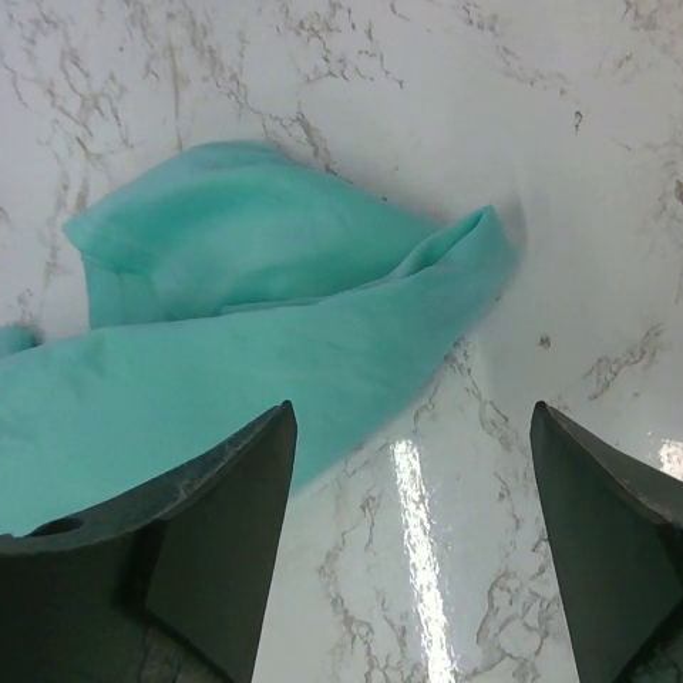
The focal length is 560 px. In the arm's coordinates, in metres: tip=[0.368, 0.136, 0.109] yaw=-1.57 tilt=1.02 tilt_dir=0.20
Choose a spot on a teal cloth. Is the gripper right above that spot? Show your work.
Teal cloth: pixel (255, 283)
Going straight down, the gripper lands at: (483, 417)
Offset right in the picture ≈ -0.109 m
Offset up in the picture ≈ 0.065 m
Picture right, in the arm's axes = (cos(yaw), sin(yaw)) = (cos(-1.57), sin(-1.57)) = (0.001, -1.000)
Picture up, in the arm's axes = (-sin(yaw), cos(yaw)) = (1.000, 0.001)
Move = offset right × picture right + offset up × picture up = -0.109 × (0.001, -1.000) + 0.065 × (1.000, 0.001) = (0.065, 0.109) m
Target = tip + move = (0.368, 0.136) + (0.065, 0.109) = (0.433, 0.245) m
Distance to move = √(0.065² + 0.109²) = 0.127 m
Lined up (within 0.02 m)? 0.127 ≥ 0.02, so no
